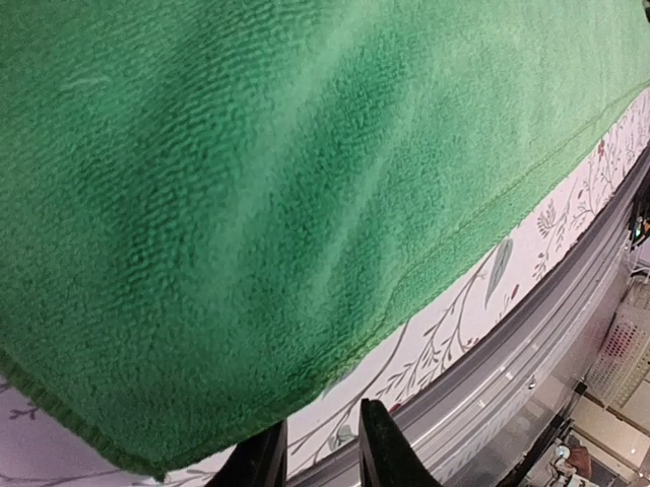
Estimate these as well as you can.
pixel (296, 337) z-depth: 81 mm
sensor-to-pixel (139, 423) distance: 67 mm
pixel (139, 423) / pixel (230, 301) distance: 40 mm
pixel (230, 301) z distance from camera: 69 mm
